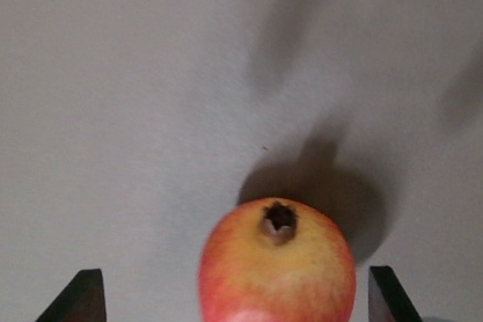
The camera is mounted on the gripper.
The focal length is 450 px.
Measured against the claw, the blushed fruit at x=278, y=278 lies right.
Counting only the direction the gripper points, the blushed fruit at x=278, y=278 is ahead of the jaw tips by 13 millimeters.
